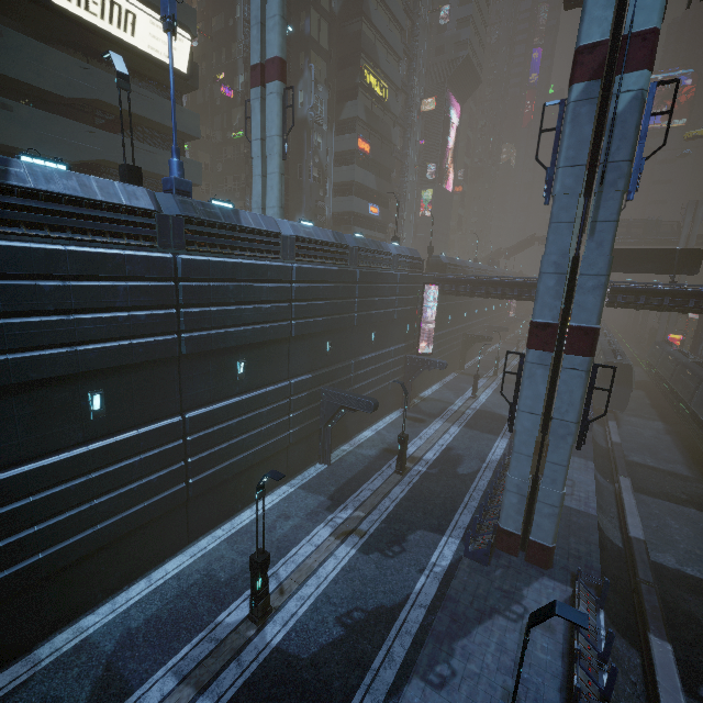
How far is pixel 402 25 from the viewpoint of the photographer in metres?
39.7

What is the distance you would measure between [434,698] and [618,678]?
6456 millimetres

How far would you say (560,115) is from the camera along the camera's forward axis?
482 inches

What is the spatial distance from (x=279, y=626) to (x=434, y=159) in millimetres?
64007

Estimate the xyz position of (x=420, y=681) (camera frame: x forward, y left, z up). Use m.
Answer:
(10.35, -2.02, -9.72)

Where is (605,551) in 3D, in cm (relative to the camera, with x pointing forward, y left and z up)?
(1664, -1204, -949)

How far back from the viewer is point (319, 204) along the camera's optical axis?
113ft

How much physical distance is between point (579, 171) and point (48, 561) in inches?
824

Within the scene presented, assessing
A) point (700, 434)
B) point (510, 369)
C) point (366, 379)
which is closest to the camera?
point (366, 379)

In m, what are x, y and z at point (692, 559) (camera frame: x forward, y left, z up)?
(17.11, -16.60, -10.13)

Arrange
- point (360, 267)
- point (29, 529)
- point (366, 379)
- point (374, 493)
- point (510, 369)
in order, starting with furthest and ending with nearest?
point (510, 369) > point (366, 379) > point (360, 267) > point (374, 493) > point (29, 529)

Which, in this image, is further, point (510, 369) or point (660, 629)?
point (510, 369)

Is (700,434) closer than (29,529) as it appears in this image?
No

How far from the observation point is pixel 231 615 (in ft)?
39.4

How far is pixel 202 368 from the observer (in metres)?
14.1

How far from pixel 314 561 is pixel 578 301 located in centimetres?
1428

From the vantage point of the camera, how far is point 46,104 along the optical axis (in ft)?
60.4

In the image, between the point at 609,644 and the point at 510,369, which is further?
the point at 510,369

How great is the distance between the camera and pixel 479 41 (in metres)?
57.2

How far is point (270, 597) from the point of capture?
1275 centimetres

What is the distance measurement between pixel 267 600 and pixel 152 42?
29148 mm

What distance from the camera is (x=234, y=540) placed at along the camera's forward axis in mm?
15305

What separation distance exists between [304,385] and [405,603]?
1094 cm
